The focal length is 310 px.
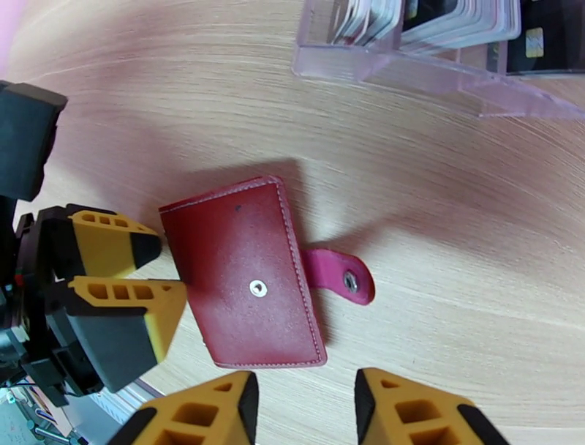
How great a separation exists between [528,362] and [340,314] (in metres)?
0.126

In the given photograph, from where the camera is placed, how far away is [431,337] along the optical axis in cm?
14.9

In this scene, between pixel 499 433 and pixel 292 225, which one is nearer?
pixel 499 433

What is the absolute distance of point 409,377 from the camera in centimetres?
15.8

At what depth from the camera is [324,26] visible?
124mm

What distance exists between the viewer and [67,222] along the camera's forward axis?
0.137m

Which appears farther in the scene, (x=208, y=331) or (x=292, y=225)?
(x=208, y=331)

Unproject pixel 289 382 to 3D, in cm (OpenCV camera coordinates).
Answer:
(-0.8, 10.0, 18.5)

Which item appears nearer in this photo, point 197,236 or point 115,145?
point 197,236

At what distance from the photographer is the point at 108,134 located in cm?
18.2

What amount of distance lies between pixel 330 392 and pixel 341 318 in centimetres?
5.9

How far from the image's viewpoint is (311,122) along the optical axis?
140 mm

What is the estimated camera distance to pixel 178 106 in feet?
0.522

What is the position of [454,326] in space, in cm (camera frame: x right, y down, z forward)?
(8.1, 5.1, 14.3)

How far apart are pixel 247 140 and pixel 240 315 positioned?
0.092 meters

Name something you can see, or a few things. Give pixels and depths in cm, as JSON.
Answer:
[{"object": "card holder", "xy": [240, 279], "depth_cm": 15.4}, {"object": "credit cards", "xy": [409, 18], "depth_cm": 7.1}, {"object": "rack", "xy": [409, 70], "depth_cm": 11.9}]

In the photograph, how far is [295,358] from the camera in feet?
0.522

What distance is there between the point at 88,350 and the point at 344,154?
0.148 metres
